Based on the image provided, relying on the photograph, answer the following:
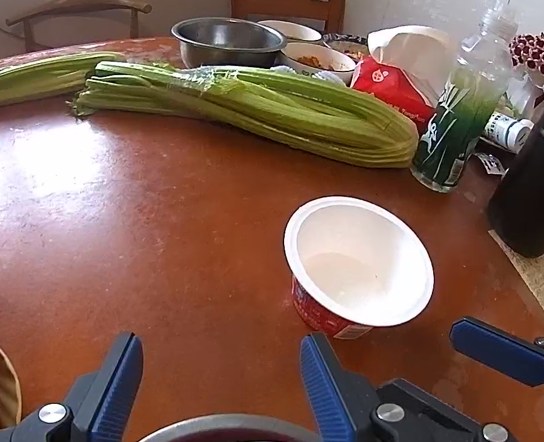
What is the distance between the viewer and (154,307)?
240 mm

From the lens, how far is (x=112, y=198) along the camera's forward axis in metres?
0.30

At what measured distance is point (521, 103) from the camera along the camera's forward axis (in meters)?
0.61

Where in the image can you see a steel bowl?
[229,40]

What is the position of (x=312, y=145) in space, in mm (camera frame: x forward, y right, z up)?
(393, 45, 81)

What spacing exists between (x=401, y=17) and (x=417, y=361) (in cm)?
103.5

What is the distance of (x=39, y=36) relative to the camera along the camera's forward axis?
96.8cm

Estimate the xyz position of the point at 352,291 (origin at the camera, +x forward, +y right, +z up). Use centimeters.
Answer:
(27.8, 6.2, -5.3)

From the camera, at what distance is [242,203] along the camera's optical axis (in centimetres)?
33.1

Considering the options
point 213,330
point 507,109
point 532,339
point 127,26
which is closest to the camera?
point 213,330

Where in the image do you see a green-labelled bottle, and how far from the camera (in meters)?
(462, 112), 0.344 meters

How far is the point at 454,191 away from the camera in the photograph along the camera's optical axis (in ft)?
1.39

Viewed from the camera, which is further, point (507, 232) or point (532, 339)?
point (507, 232)

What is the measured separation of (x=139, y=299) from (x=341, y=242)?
160 mm

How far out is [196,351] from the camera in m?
0.23

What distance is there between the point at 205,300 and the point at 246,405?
0.08m

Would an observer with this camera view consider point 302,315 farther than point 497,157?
No

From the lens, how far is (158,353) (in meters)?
0.22

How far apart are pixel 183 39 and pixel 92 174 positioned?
246 millimetres
